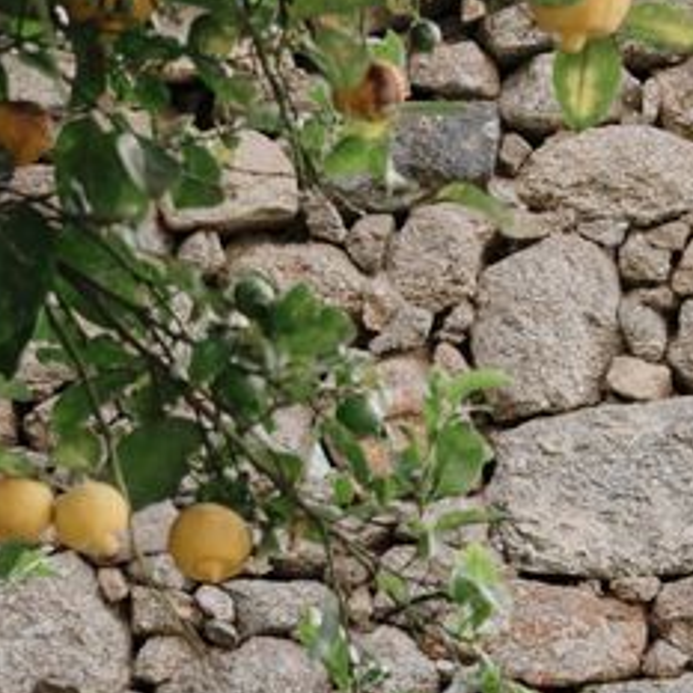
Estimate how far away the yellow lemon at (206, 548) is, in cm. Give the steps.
Edge pixels: (168, 543), (254, 543)
Actual size ≈ 6.0 cm
Size in the image = 254 - 168 = 86 px
Focal length ≈ 3070 px
Depth = focal length · actual size / size in the image = 3070 · 6.0 / 86 = 214.2 cm
